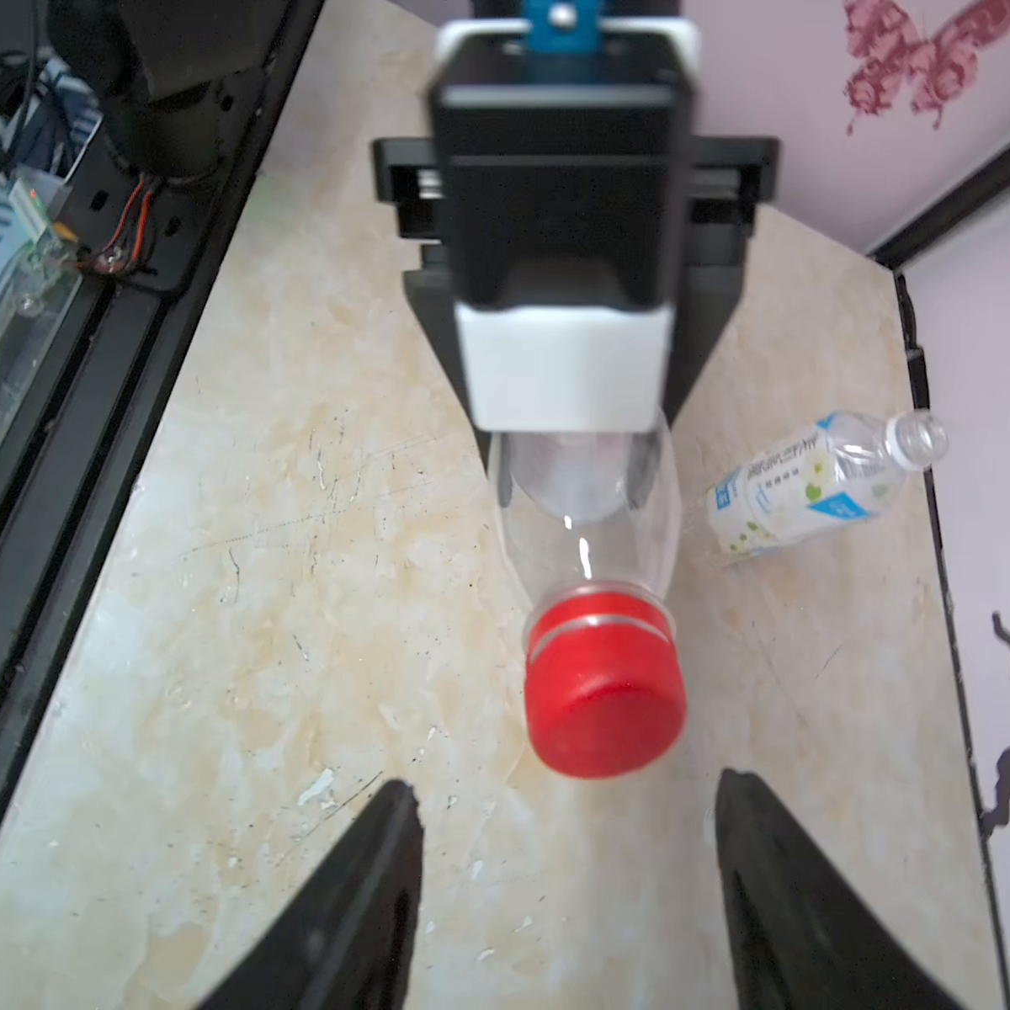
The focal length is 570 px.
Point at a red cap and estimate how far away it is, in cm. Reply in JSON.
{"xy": [602, 657], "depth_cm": 10.6}
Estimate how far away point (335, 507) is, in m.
0.367
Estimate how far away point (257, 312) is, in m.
0.384
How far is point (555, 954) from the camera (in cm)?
34.1
